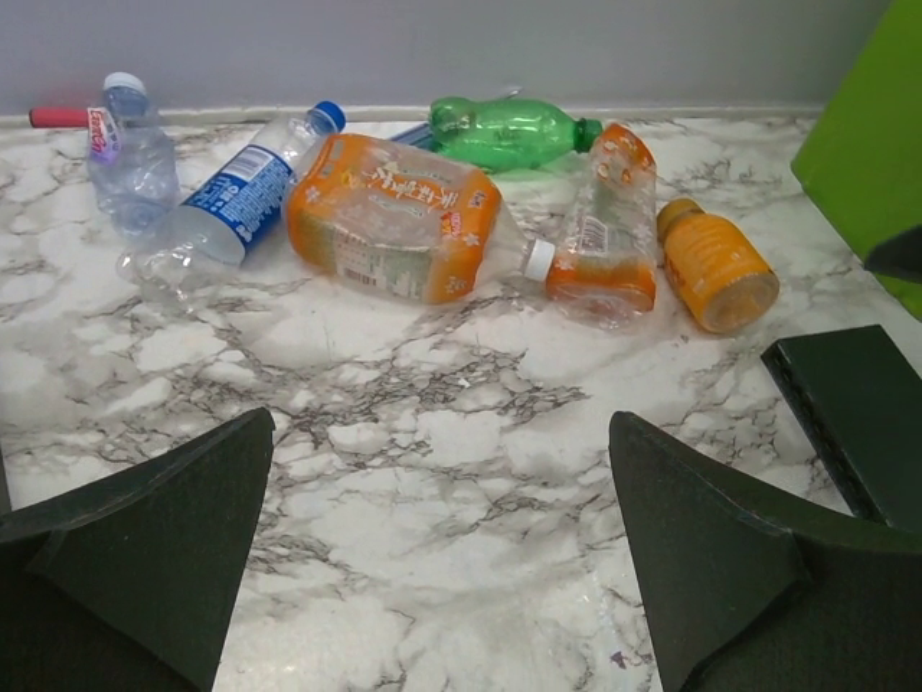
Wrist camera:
(1) Give the 3D coordinates of the label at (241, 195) relative to the camera origin, in mm, with the axis convention x right, y down, z forward.
Solution: (-163, -115, 409)
(2) With axes x right, y down, z forward, give the vector in mm that goes from the camera to the bottle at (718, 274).
Solution: (187, -58, 416)
